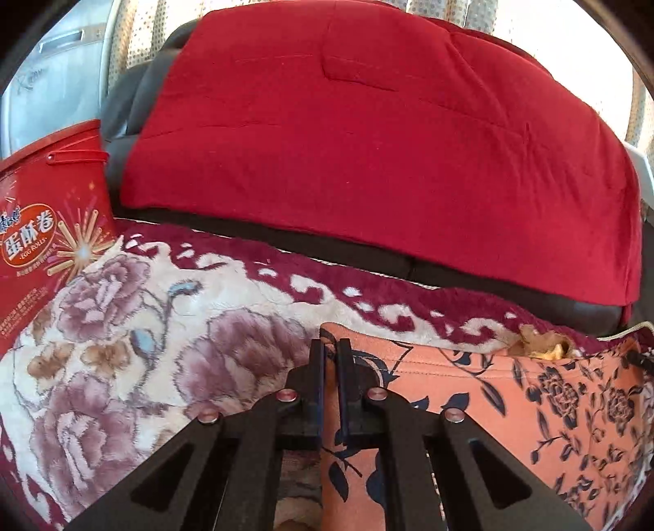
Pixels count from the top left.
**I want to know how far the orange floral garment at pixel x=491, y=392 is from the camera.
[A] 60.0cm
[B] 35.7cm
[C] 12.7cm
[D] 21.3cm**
[C]

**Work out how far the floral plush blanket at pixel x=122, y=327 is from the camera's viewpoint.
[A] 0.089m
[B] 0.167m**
[B]

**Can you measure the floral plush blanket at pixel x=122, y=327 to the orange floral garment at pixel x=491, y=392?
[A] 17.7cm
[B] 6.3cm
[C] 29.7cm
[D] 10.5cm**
[C]

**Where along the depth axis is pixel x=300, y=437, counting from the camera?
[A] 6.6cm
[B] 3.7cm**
[A]

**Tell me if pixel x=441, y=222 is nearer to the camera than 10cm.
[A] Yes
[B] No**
[B]

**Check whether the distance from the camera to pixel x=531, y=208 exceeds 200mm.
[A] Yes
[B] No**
[A]

